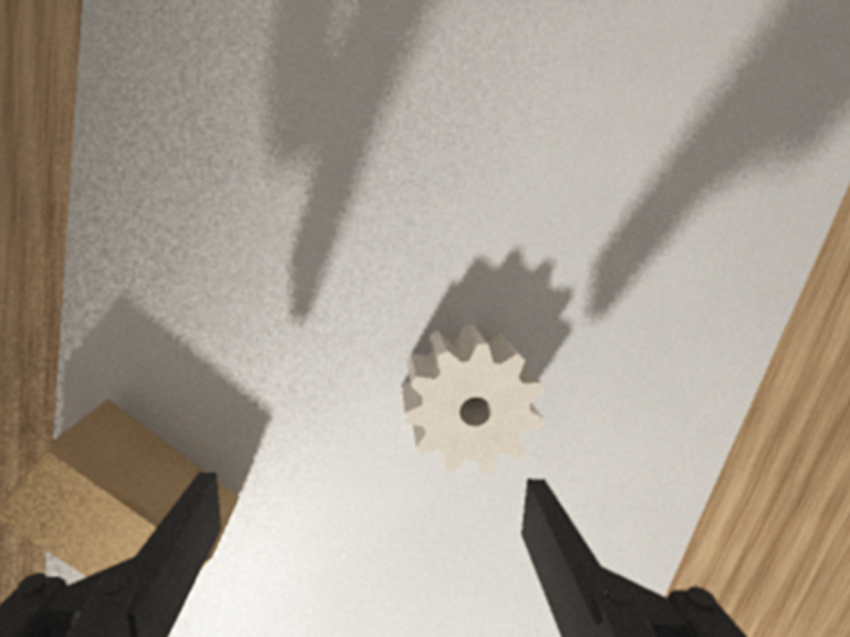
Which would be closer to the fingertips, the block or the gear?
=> gear
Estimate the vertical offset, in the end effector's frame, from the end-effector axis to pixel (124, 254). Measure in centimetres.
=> 6.2 up
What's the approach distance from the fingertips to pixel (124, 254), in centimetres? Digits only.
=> 4.5
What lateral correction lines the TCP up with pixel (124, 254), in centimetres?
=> 8.3 to the left
